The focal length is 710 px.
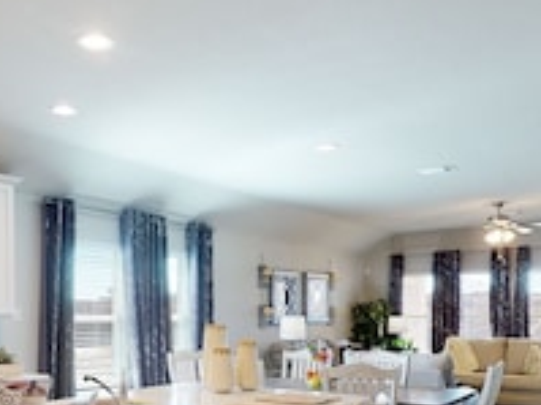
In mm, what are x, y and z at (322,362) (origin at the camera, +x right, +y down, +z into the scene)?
(421, 1409, 6097)

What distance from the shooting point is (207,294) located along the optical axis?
7665 mm

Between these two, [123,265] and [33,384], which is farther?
[123,265]

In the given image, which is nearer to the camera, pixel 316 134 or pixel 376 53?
pixel 376 53

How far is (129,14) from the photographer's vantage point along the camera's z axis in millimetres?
2993

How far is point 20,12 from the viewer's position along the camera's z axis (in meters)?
2.89

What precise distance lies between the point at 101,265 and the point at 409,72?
11.9 ft

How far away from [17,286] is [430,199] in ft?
15.0

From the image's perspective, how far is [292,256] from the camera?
9.57m

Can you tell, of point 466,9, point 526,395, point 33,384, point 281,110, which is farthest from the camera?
point 526,395

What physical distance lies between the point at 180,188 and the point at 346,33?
3337mm

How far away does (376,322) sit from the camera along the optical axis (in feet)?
35.0

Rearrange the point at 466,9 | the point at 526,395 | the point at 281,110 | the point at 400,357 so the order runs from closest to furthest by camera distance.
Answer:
the point at 466,9, the point at 281,110, the point at 400,357, the point at 526,395

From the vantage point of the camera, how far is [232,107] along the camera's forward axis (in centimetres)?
430

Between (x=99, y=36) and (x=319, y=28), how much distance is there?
953 millimetres

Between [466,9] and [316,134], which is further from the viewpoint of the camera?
[316,134]

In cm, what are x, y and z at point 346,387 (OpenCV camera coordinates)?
(49, 126, 473)

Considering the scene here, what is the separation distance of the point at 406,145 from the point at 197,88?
6.86ft

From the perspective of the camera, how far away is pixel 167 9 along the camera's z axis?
9.73 ft

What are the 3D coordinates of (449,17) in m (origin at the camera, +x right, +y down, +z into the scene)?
(0.71, -0.73, 3.22)

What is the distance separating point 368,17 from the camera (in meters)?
3.16

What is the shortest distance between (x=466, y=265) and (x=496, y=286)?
55 cm

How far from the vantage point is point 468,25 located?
332 cm
